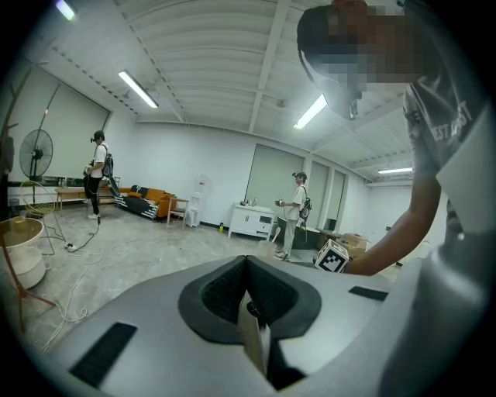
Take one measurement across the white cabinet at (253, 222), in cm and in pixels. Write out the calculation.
True span ~ 101.9 cm
Opposite edges: (231, 219), (272, 226)
Span in the image = sqrt((272 - 231)**2 + (226 - 219)**2) = 42 px
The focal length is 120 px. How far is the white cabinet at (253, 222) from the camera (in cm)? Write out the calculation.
Depth = focal length * true span / span in the image = 120 * 101.9 / 42 = 291.1 cm
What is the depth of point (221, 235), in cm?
266.6
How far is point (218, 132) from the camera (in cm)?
307.8
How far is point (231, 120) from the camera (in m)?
2.82
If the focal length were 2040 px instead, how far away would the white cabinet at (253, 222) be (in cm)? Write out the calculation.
Depth = focal length * true span / span in the image = 2040 * 101.9 / 42 = 4949.4 cm
